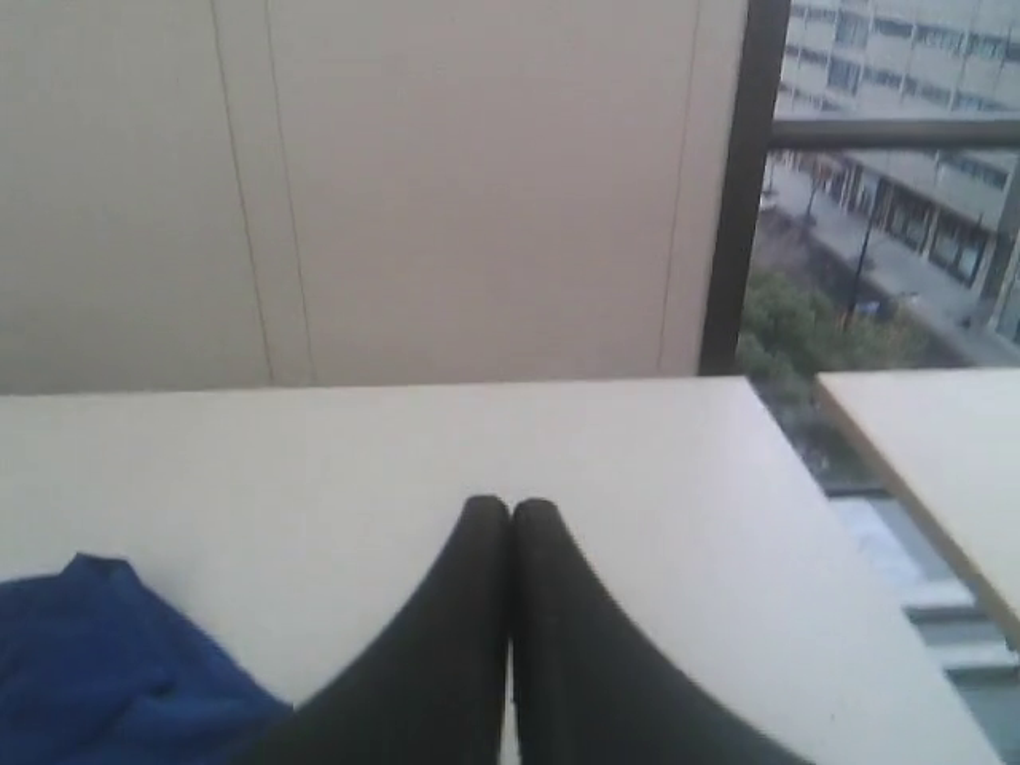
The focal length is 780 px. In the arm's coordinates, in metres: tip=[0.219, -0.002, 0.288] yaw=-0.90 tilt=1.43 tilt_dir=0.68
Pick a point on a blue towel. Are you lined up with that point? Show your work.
Blue towel: pixel (112, 681)
Spot straight below the gripper: below the picture
Offset right in the picture ≈ -0.227 m
Offset up in the picture ≈ 0.212 m
Picture right, in the arm's axes = (cos(yaw), sin(yaw)) = (cos(-0.90), sin(-0.90)) = (0.622, -0.783)
Picture up, in the arm's axes = (-sin(yaw), cos(yaw)) = (0.783, 0.622)
Move = offset right · picture right + offset up · picture up = -0.227 · (0.622, -0.783) + 0.212 · (0.783, 0.622) = (0.025, 0.310) m
Target = tip + move = (0.219, -0.002) + (0.025, 0.310) = (0.244, 0.308) m
Distance to move = √(0.025² + 0.310²) = 0.311 m
Lined up (within 0.02 m)? 0.311 ≥ 0.02, so no
